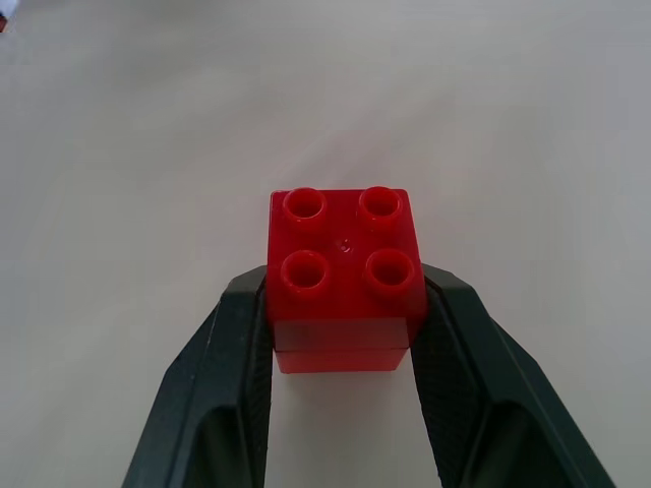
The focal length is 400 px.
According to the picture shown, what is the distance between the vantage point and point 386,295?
74 millimetres

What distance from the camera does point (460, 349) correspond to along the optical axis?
0.063 metres

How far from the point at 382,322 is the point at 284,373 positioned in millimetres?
32

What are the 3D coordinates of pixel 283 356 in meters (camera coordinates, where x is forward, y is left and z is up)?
(0.090, 0.008, -0.026)

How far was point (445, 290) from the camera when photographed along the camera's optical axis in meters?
0.073

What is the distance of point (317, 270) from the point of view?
0.077 meters

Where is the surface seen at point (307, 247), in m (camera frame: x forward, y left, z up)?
(0.081, 0.003, -0.001)

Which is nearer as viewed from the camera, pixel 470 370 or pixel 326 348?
pixel 470 370

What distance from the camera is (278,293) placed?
0.251 ft

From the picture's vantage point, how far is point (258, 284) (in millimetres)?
79

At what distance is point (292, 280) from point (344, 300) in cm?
1.1

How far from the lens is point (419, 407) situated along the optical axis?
0.087m

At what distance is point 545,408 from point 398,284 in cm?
3.1

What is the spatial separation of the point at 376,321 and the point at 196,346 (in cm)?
3.2

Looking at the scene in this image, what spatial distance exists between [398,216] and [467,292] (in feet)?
0.064

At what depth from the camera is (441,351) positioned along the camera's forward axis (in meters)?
0.069

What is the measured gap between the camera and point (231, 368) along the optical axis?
2.37 inches

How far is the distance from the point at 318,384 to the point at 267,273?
0.104 ft

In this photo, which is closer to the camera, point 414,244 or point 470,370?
point 470,370

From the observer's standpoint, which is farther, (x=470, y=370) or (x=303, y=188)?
(x=303, y=188)

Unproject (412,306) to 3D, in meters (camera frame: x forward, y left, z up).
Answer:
(0.074, -0.017, -0.012)
